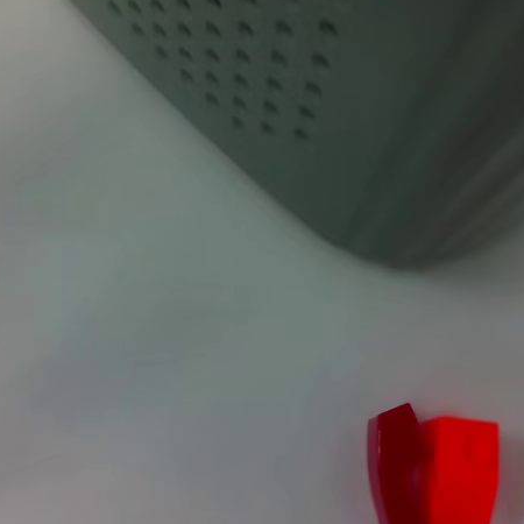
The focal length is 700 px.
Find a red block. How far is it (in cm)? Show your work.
Location: (460, 468)
Opposite edges: (424, 472), (498, 472)
Span in the image = 498 - 424 = 74 px
True span ≈ 1.9 cm
Distance from the camera = focal length · true span / span in the image = 700 · 1.9 / 74 = 18.0 cm
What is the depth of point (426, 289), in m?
0.223
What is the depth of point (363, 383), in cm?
21.4
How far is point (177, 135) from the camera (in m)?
0.241
